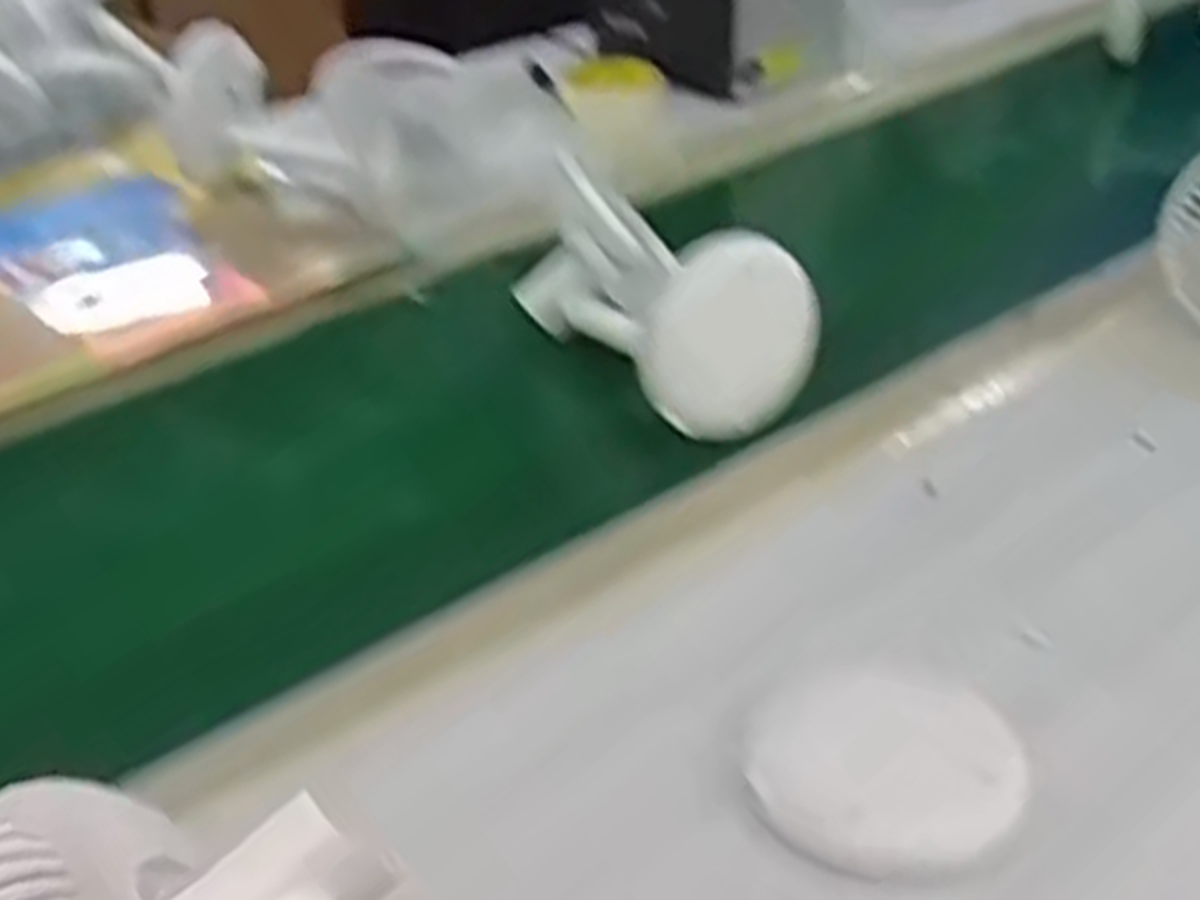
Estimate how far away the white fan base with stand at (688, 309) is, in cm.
86.0
